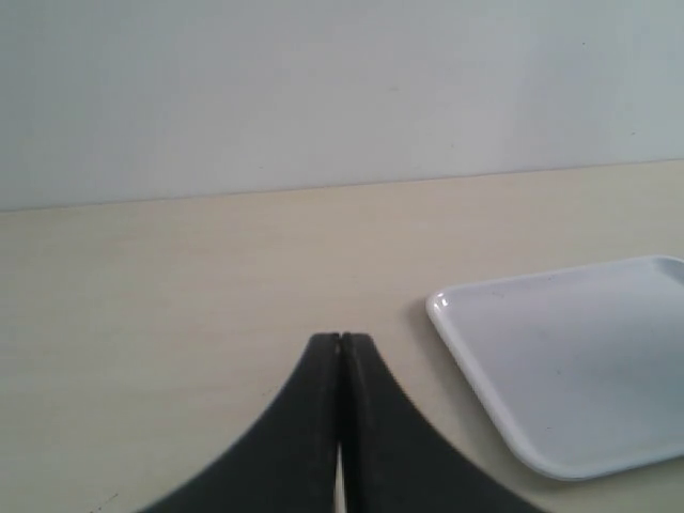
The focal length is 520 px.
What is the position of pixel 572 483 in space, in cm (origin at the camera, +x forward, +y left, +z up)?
(31.1, -13.6, -14.7)

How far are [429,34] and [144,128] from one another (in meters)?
0.35

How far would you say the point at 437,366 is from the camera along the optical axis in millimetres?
398

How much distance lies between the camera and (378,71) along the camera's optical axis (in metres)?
0.63

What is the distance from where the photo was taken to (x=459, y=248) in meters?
0.55

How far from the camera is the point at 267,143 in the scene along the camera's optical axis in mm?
654

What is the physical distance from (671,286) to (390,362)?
27.2 centimetres

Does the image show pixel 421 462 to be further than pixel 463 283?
No

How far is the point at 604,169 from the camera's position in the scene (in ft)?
2.34

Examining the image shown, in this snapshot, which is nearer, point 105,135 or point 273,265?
point 273,265

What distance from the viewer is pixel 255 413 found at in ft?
1.20

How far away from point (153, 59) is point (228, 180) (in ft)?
0.54

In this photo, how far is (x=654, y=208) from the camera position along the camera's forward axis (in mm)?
609

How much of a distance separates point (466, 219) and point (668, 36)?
13.51 inches

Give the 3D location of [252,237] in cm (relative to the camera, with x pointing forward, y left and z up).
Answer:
(57.9, 9.6, -0.6)

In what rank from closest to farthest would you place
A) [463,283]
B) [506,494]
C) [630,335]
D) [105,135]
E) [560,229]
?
[506,494]
[630,335]
[463,283]
[560,229]
[105,135]

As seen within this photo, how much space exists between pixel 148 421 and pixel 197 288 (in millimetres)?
157

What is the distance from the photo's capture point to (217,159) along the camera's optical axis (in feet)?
2.15

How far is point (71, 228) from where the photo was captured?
61.2cm

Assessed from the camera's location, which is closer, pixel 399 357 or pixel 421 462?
pixel 421 462

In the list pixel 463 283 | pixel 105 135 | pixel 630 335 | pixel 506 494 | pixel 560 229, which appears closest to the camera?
pixel 506 494

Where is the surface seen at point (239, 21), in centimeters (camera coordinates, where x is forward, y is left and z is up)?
(58.0, 10.9, 23.1)

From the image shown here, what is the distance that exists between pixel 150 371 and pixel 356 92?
0.40 meters
